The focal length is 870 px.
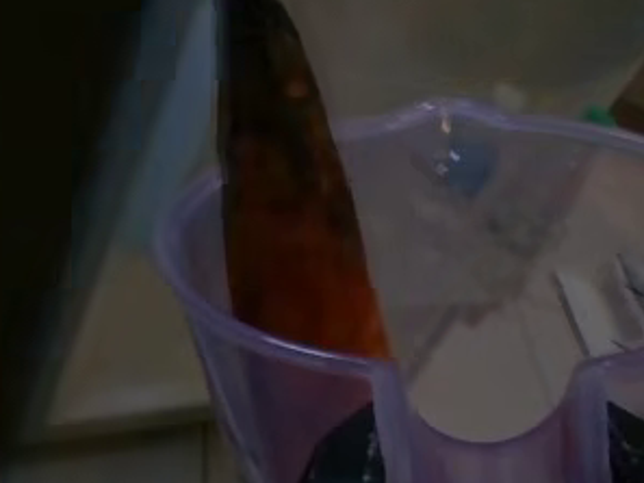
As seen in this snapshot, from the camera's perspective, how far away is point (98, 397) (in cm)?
88.0

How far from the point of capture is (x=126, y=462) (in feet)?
3.028

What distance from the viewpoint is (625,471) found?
7.9 centimetres

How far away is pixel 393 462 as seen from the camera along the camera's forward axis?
0.302ft

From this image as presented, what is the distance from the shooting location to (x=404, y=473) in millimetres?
93
